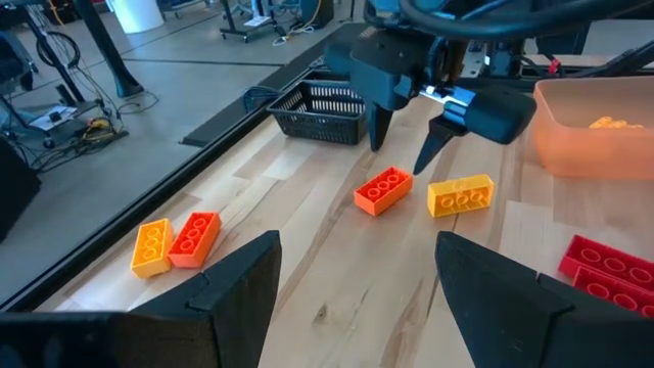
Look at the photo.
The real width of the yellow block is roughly 1.5 inches.
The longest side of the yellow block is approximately 2.7 inches.
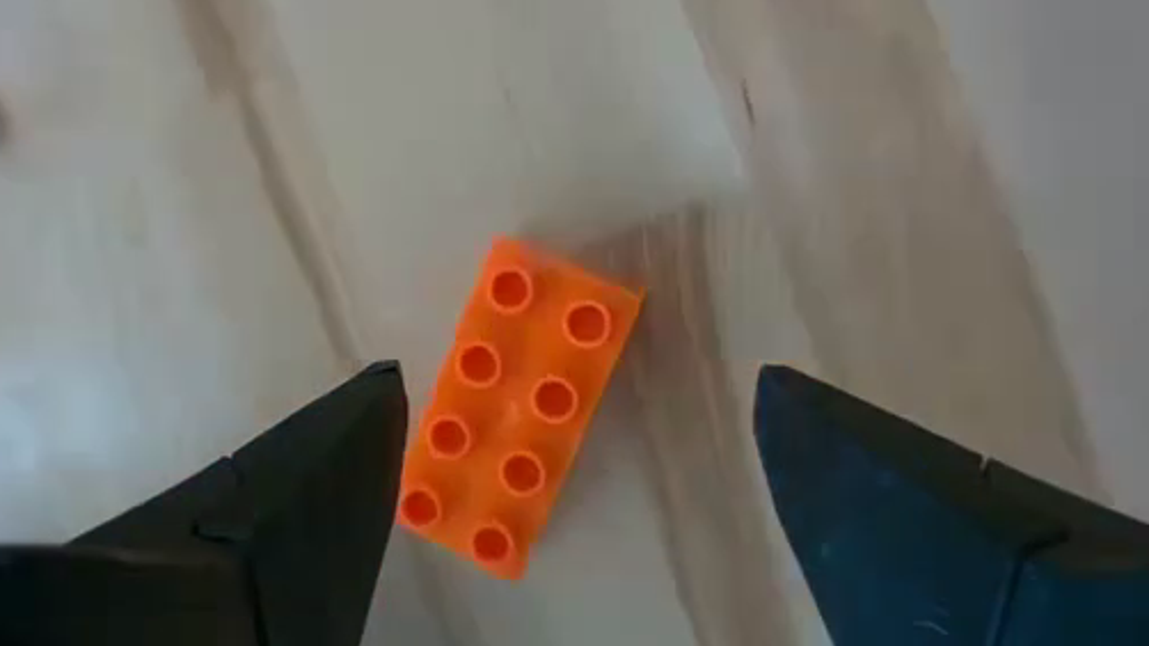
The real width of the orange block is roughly 1.2 inches.
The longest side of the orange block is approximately 2.4 inches.
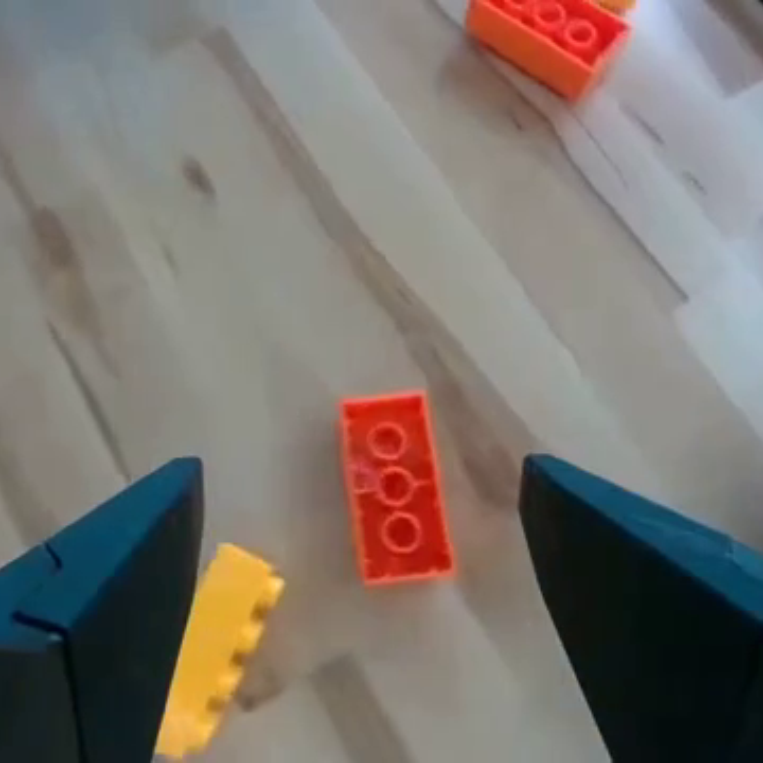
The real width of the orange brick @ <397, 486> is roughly 1.2 inches.
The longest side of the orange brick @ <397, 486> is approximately 2.5 inches.
